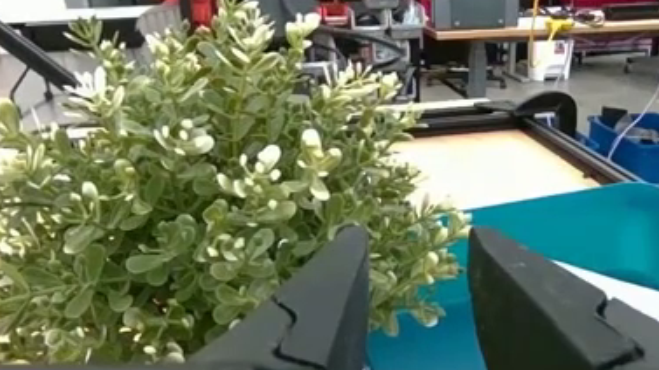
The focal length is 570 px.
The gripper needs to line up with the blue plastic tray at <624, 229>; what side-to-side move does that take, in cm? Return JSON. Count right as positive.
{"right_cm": 18.6}
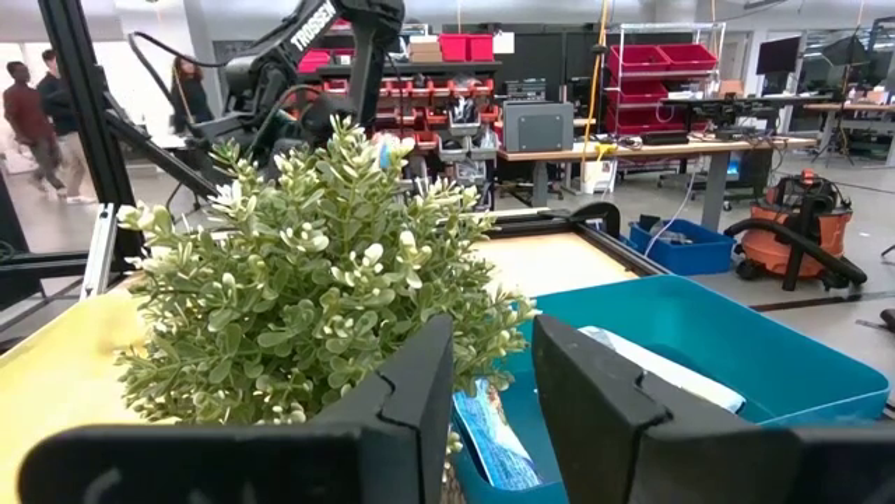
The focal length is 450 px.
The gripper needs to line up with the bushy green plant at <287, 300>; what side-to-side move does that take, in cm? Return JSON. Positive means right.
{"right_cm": -7.1}
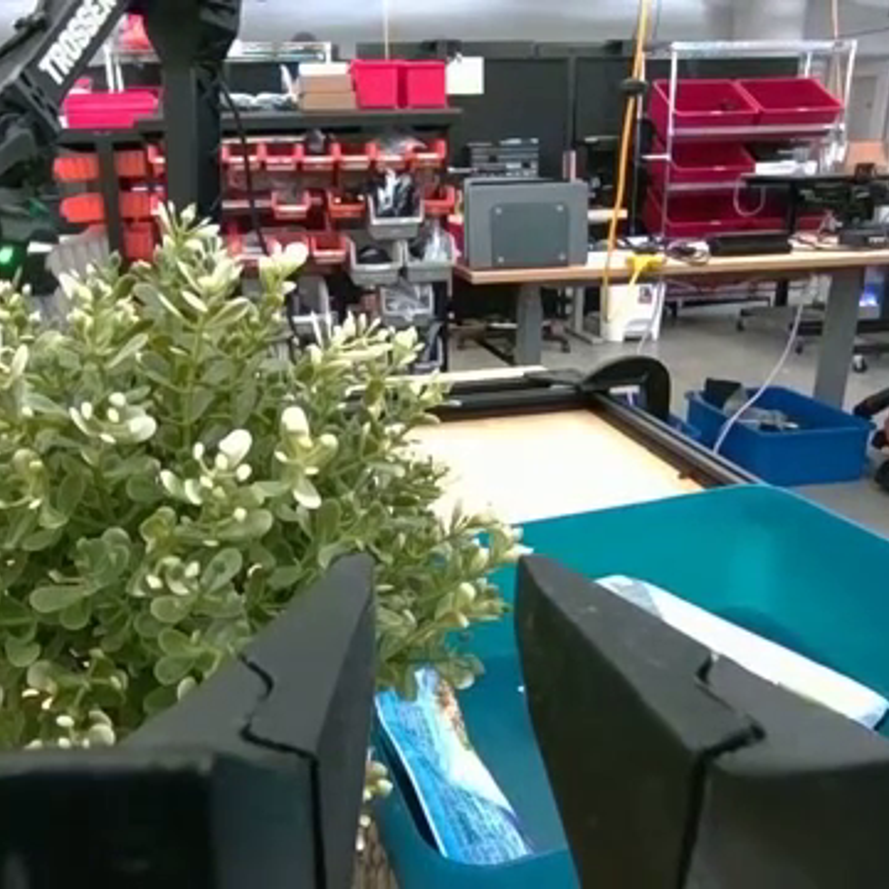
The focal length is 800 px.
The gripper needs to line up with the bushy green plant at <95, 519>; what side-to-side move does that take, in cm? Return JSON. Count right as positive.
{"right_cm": -6.9}
